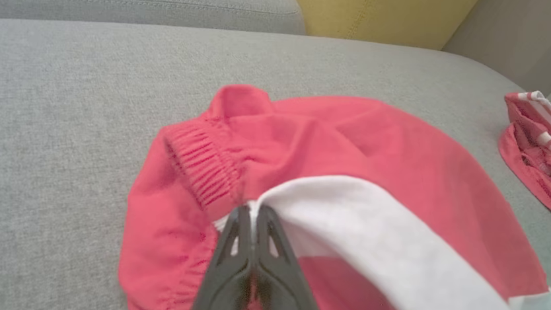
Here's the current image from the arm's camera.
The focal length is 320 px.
Prompt: Find the distance between pixel (380, 213) and the camera.
Response: Approx. 94 mm.

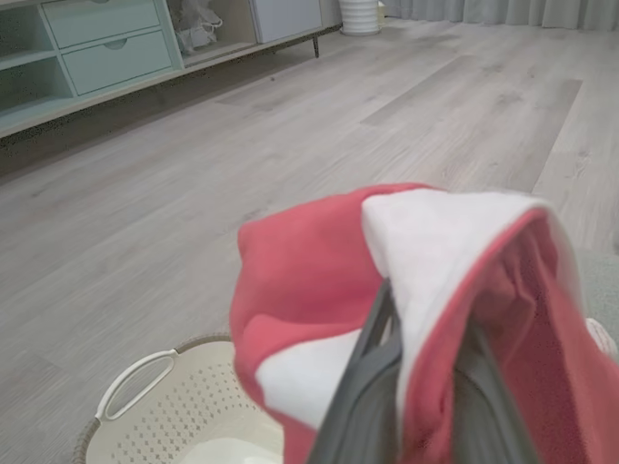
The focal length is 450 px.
Prompt: Find the distance between pixel (574, 221) and the camera.
Response: Approx. 997 mm.

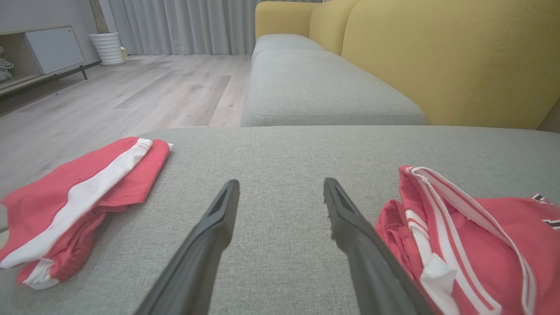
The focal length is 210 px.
Prompt: Find the distance between pixel (110, 125) and the camera.
Response: Approx. 1257 mm.

